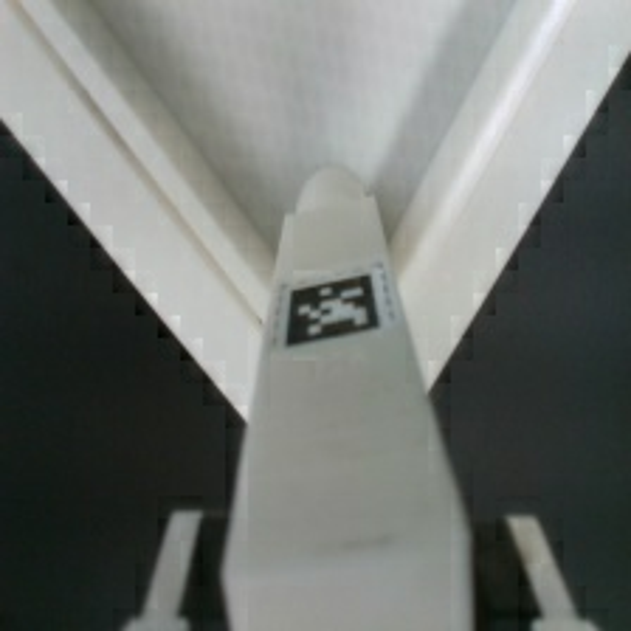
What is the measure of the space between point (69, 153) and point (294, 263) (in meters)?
0.084

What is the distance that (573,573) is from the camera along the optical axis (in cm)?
22.6

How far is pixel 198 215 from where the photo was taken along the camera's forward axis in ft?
0.506

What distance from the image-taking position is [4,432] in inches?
8.06

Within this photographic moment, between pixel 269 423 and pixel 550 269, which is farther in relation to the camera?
pixel 550 269

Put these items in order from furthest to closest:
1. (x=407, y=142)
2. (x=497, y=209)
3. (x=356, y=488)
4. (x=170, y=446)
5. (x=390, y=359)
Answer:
(x=170, y=446), (x=407, y=142), (x=497, y=209), (x=390, y=359), (x=356, y=488)

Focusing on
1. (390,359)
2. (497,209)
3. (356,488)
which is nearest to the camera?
(356,488)

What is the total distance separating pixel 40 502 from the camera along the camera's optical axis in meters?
0.213

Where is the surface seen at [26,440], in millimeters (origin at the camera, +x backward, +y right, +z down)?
(-206, -135, 34)

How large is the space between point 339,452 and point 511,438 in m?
0.165

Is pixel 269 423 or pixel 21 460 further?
pixel 21 460

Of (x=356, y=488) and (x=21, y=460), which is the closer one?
(x=356, y=488)

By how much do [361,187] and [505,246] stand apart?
0.055 meters

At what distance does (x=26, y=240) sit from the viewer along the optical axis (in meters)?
0.185

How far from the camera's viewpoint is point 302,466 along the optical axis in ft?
0.224

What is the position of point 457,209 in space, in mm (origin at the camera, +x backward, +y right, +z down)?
(-155, 48, -20)

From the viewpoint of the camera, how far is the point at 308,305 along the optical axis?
102 mm

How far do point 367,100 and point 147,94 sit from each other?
0.083 meters

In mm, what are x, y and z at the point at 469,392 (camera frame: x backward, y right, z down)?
(-203, 68, 21)

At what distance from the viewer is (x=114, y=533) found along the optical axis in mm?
217

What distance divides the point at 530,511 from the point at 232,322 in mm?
155

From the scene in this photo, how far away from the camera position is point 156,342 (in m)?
0.196
